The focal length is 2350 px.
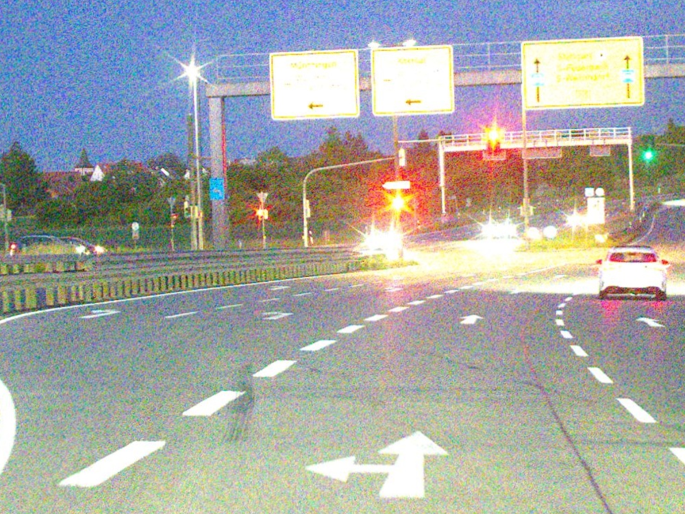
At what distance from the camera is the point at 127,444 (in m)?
17.4

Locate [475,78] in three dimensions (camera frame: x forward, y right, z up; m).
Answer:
(79.12, 4.50, 5.98)

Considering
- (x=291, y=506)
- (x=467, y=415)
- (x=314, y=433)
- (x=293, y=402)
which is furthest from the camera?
(x=293, y=402)

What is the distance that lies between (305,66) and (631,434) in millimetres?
61895

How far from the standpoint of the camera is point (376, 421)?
19756mm

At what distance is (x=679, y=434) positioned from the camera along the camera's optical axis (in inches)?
738

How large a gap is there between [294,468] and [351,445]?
188 centimetres

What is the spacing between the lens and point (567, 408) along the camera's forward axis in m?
21.4

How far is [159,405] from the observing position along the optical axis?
2156 centimetres

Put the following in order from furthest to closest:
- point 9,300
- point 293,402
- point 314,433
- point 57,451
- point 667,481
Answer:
point 9,300
point 293,402
point 314,433
point 57,451
point 667,481

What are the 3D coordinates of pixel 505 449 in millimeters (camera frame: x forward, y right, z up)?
(17218, 1198, -1398)

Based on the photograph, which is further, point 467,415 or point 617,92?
point 617,92

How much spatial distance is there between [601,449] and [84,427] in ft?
14.1

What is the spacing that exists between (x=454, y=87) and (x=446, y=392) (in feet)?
185

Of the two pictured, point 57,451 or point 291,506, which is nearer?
point 291,506

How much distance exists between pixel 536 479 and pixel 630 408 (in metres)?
6.49

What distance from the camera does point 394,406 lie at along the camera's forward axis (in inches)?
846

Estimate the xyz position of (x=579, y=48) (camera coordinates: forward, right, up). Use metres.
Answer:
(78.68, 7.95, 6.93)

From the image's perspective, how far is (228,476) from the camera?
1517 cm

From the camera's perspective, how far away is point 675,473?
1541cm

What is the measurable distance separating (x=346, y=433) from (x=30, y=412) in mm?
3338

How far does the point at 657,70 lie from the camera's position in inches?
3083

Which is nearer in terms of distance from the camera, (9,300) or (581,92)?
(9,300)
